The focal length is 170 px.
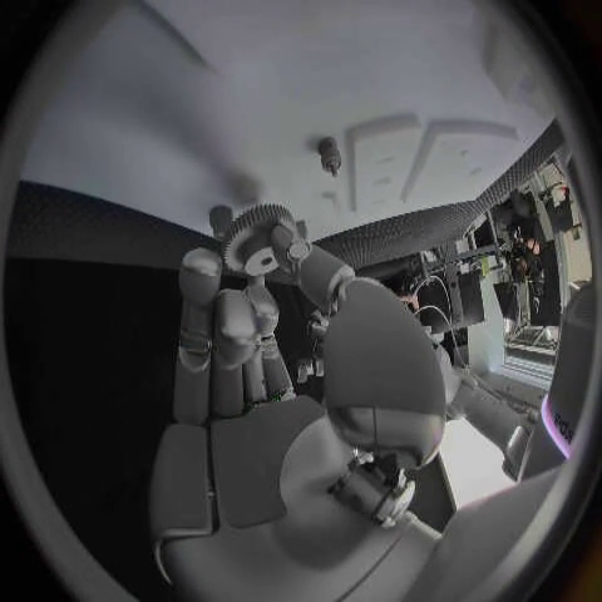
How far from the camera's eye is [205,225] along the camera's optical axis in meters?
0.148

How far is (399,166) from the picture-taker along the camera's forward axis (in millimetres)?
113

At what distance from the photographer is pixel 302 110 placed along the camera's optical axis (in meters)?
0.069

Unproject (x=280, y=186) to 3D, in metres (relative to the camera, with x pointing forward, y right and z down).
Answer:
(0.129, -0.013, -0.077)

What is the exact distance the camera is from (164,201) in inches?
3.89

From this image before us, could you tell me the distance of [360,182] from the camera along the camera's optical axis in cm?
13.4

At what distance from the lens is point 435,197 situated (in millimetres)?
166

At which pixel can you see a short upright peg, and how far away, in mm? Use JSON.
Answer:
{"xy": [330, 153], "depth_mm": 91}

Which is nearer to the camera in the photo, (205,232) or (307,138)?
(307,138)

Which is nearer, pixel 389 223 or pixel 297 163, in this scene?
pixel 297 163

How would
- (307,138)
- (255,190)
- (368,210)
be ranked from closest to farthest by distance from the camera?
(307,138), (255,190), (368,210)

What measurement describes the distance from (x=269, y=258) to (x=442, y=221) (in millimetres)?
361

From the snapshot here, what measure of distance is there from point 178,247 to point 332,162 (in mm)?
190

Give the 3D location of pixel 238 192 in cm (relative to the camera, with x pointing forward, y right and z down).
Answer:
(12.2, -4.6, -7.1)

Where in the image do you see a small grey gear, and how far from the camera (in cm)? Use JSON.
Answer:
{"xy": [261, 242], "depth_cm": 11.3}

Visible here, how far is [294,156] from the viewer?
10.1 cm

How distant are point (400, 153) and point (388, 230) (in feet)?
0.678

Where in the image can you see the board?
(190, 75)

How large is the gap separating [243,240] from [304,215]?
98 millimetres

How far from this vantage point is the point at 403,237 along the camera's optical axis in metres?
0.339
